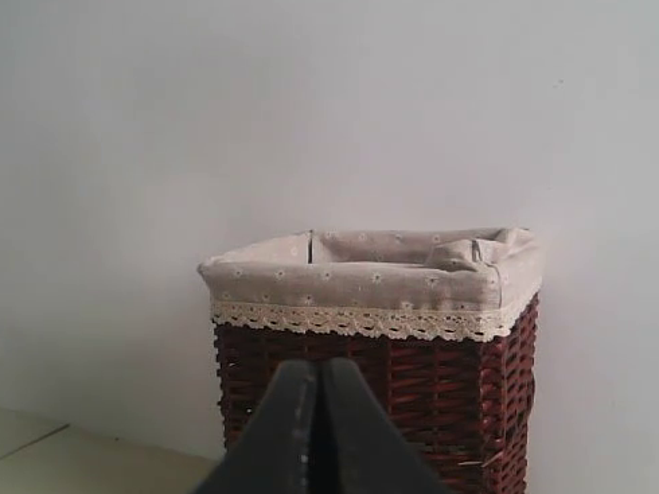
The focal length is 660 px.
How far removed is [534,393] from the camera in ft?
2.523

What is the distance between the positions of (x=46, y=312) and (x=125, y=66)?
0.444 m

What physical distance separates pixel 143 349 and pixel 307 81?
0.493m

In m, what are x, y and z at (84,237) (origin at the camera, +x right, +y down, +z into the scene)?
(-0.375, -0.015, 1.007)

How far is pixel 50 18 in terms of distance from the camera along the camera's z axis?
931mm

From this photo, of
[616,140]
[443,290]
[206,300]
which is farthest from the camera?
[206,300]

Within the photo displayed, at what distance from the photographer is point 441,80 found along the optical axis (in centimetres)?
71.7

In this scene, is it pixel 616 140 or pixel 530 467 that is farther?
pixel 530 467

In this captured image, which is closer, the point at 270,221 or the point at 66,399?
the point at 270,221

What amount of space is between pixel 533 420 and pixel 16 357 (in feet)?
2.823

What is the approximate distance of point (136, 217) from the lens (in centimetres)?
95.1

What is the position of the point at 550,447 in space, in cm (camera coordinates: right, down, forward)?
(25.2, 22.8, 77.7)

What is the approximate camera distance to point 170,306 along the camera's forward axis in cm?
96.5

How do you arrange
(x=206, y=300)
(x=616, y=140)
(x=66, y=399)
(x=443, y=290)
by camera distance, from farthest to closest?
1. (x=66, y=399)
2. (x=206, y=300)
3. (x=616, y=140)
4. (x=443, y=290)

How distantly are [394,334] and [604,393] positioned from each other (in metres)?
0.305

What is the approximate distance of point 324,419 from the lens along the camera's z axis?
0.098 m

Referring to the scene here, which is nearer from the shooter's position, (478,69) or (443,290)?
(443,290)

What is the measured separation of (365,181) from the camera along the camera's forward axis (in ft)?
2.574

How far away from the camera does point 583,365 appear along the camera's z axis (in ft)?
2.413

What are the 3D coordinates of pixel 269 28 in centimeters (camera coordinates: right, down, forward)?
(-7.2, -26.1, 78.7)

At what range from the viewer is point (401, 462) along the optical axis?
0.084 meters

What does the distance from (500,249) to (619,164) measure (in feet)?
0.661

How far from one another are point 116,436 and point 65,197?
1.306 feet
